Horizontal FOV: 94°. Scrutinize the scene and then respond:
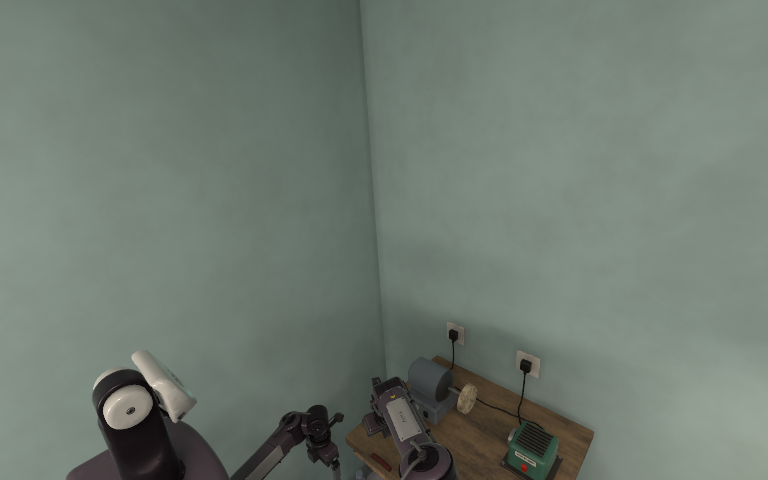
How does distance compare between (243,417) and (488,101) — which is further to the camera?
(243,417)

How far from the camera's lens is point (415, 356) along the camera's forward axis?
1712 millimetres

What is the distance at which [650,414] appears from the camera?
1.05 meters

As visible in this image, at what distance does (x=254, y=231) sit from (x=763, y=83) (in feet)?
4.33

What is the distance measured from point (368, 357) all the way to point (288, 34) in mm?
1416

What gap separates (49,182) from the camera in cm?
80.0

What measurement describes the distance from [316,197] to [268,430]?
932 millimetres

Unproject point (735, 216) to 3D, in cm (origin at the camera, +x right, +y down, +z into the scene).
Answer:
(79.3, -5.3, 80.3)

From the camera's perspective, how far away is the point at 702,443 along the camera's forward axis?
98.5cm

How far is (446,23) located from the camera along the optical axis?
44.23 inches

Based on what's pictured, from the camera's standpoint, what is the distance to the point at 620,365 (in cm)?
107.2

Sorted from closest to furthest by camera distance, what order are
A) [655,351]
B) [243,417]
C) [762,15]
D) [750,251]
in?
[762,15]
[750,251]
[655,351]
[243,417]

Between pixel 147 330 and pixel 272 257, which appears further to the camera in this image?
pixel 272 257

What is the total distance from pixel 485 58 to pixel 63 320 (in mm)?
1331

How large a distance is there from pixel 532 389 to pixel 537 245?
564mm

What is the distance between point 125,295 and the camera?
0.95 meters

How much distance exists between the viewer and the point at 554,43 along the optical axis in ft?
3.09

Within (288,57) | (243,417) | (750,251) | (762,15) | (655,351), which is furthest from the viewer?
(243,417)

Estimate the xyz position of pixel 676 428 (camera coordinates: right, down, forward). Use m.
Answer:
(0.836, 0.539, 1.018)

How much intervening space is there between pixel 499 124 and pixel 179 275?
106.4 cm

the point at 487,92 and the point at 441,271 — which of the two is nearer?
the point at 487,92

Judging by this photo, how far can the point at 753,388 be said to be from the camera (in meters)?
0.87

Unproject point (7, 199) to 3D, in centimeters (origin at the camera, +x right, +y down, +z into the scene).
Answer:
(-80.1, -8.6, 75.8)
